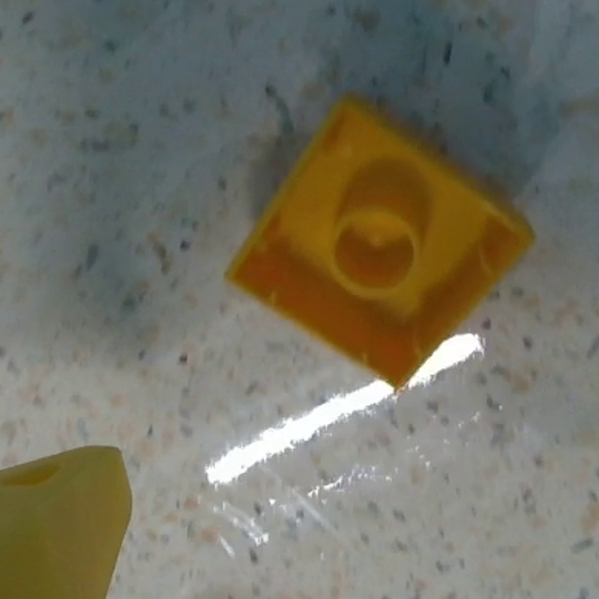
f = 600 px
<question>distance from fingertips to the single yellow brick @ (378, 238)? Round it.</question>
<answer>0.04 meters</answer>
